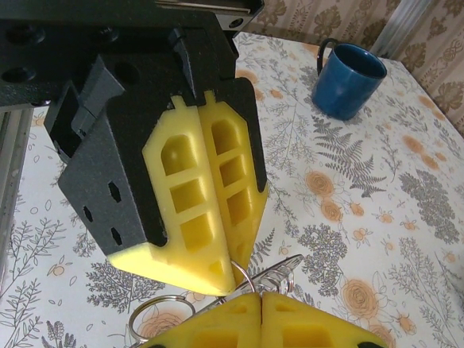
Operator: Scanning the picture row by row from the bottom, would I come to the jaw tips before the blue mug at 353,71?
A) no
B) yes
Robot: B) yes
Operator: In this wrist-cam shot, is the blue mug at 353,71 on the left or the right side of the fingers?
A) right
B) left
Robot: A) right
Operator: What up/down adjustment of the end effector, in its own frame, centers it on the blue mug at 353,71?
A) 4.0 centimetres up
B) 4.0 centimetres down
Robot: A) 4.0 centimetres up
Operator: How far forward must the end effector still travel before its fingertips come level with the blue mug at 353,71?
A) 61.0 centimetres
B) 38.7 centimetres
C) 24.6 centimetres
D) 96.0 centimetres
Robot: B) 38.7 centimetres
